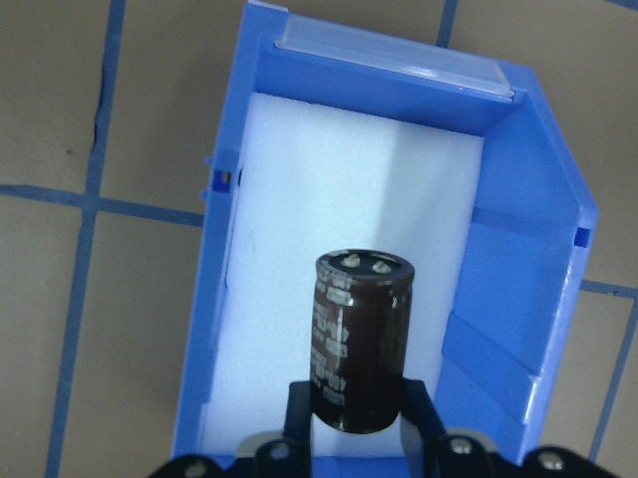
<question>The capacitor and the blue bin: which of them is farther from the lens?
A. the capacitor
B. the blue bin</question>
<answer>B</answer>
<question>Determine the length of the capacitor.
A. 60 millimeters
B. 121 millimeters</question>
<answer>A</answer>
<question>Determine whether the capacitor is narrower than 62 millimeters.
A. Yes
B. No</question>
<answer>A</answer>
